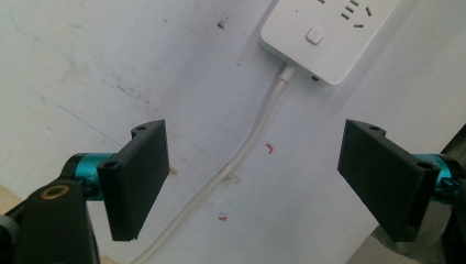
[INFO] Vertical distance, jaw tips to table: 140 mm
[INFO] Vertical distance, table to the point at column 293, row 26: 29 mm
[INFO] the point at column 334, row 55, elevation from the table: 29 mm
